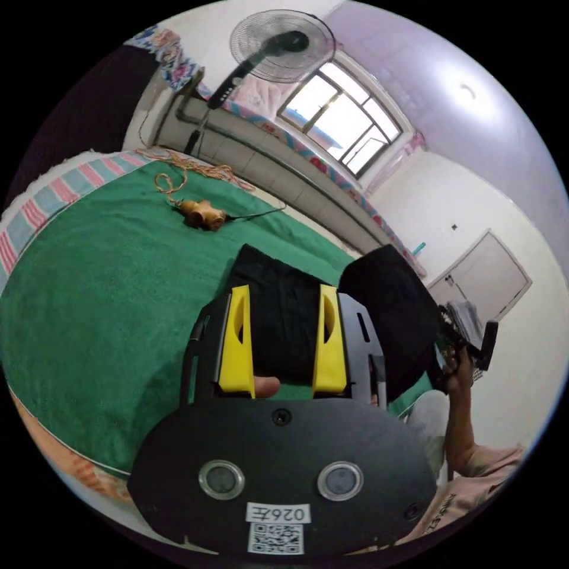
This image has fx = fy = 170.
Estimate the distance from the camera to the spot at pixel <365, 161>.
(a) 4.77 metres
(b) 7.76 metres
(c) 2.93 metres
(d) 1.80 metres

c

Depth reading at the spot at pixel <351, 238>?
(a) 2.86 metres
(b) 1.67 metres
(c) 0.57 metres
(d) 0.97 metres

b

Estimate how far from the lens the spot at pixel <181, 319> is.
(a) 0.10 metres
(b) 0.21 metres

b

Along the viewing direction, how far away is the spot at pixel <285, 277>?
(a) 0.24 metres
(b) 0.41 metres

b

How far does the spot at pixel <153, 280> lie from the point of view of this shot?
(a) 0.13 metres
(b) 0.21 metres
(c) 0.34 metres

b

